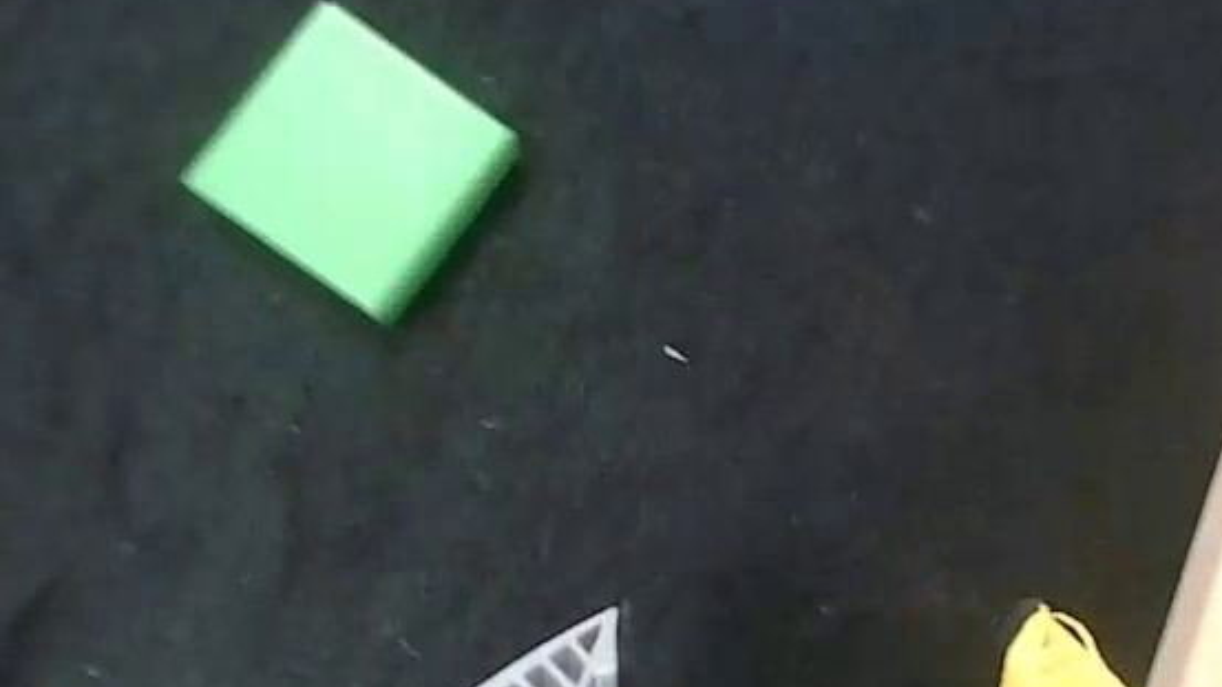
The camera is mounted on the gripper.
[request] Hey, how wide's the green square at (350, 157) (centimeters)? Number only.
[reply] 3.8
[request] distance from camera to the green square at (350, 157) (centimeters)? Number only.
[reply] 15.5
